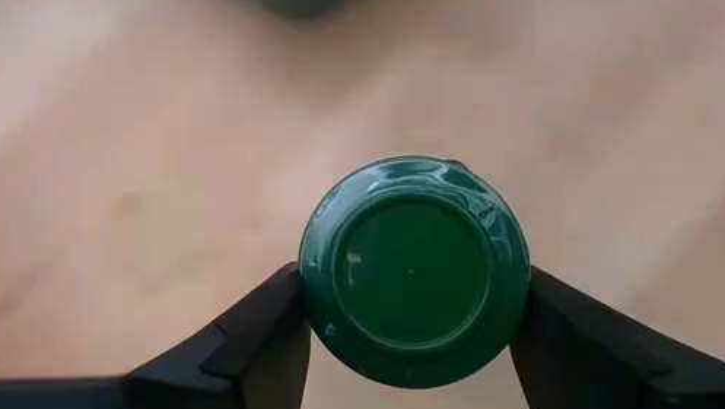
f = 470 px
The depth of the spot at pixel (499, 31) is 19.4 cm.
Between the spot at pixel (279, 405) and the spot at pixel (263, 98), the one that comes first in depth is the spot at pixel (279, 405).
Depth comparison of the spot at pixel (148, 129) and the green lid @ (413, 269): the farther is the spot at pixel (148, 129).
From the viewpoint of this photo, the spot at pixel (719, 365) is 6.1 cm away.
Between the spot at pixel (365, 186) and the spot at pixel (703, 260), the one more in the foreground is the spot at pixel (365, 186).
